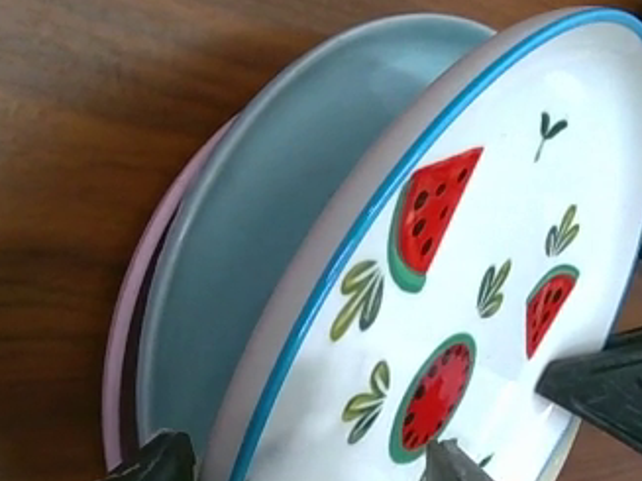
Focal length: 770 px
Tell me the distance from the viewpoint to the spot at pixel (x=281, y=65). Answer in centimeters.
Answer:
About 25.2 cm.
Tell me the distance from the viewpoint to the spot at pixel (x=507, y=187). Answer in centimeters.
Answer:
About 19.8 cm.
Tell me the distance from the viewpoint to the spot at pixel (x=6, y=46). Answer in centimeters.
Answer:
About 19.6 cm.
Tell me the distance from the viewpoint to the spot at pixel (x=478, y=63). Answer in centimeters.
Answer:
About 15.0 cm.
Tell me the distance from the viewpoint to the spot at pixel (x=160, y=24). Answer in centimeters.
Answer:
About 22.2 cm.
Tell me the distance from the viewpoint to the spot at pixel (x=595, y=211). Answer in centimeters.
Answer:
About 24.5 cm.
